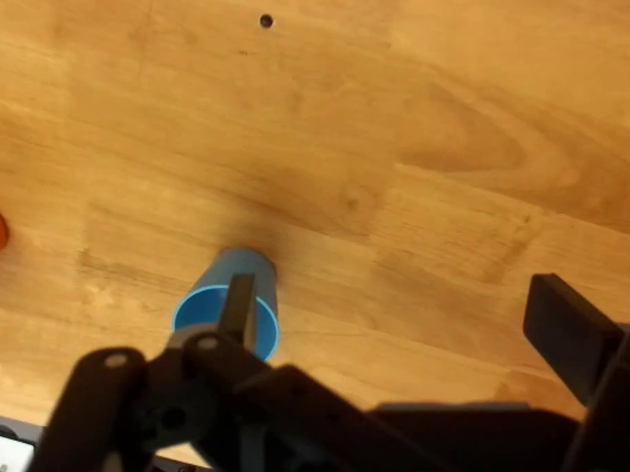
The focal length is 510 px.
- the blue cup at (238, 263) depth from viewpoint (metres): 0.40
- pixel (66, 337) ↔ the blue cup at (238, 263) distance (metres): 0.21
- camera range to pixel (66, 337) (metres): 0.48
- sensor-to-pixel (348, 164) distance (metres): 0.40
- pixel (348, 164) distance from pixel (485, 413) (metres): 0.32
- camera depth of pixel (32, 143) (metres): 0.40
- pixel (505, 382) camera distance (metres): 0.48
